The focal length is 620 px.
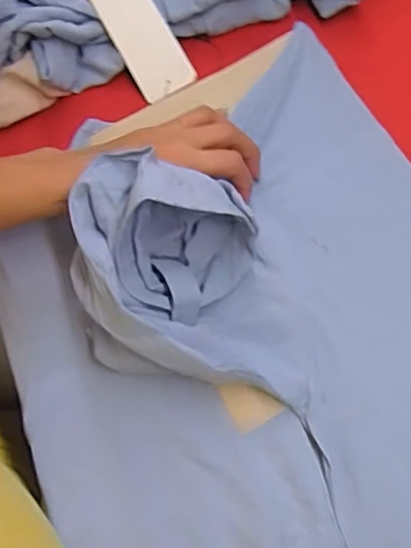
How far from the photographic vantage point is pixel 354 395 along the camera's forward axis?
408 millimetres

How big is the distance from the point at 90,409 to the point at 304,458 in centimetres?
14.3

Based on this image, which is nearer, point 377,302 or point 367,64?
point 377,302

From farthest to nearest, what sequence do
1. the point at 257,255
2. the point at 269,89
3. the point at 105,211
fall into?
the point at 269,89, the point at 257,255, the point at 105,211

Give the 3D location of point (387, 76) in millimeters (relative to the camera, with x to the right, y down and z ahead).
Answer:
(151, -163, 491)

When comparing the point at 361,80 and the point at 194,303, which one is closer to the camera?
the point at 194,303

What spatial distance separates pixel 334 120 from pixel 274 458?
24.3 cm

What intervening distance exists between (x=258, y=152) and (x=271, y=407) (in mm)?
177

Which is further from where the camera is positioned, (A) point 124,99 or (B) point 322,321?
(A) point 124,99

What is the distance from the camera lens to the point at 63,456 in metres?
0.428

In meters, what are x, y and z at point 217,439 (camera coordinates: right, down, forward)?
(0.007, 0.103, 0.415)

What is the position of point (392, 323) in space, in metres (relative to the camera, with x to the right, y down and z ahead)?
(0.123, 0.031, 0.415)

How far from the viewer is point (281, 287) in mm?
427

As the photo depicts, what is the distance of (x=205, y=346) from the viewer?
0.398 meters

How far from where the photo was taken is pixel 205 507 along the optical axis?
0.407 metres

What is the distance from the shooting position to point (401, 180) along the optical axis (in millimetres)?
442

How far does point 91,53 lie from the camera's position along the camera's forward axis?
19.57 inches

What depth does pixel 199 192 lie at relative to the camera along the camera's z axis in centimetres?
38.5

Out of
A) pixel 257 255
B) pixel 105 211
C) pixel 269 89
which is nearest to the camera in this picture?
pixel 105 211

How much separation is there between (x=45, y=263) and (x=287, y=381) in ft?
0.653

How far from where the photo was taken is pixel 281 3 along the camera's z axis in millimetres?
492

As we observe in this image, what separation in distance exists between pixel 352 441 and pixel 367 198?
0.535 ft
